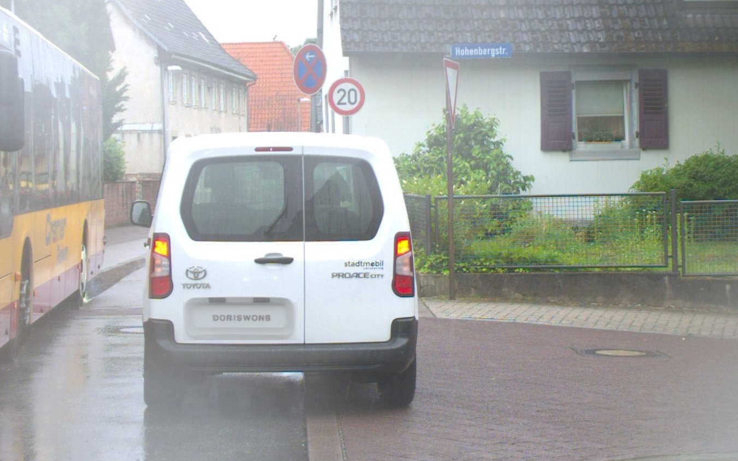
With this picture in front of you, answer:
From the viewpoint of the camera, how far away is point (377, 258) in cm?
1167

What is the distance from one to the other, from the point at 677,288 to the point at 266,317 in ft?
30.1

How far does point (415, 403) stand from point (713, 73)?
759 inches

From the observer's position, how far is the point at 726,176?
27075 millimetres

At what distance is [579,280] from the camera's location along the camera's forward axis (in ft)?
65.9

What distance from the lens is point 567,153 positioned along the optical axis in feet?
98.1

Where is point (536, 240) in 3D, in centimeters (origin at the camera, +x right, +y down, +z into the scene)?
(216, 13, 2416)

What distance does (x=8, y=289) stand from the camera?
12.6 meters

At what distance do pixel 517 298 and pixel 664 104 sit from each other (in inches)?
413

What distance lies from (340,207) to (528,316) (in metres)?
7.50

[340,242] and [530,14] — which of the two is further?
[530,14]

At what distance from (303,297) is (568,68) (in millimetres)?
18848

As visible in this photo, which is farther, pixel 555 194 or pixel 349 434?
pixel 555 194

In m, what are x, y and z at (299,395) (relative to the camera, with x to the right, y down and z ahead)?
(-0.43, 1.02, 11.60)

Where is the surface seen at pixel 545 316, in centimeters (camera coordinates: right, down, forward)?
(177, 85, 1877)

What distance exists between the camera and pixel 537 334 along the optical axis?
1761 cm

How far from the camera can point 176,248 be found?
1165 cm

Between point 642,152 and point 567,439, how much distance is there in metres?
18.9

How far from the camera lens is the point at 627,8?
30.3m

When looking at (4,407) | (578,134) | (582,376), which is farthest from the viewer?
(578,134)

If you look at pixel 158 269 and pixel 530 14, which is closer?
pixel 158 269

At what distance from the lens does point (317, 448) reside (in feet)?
37.3

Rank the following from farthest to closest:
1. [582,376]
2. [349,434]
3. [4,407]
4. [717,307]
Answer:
[717,307], [582,376], [4,407], [349,434]
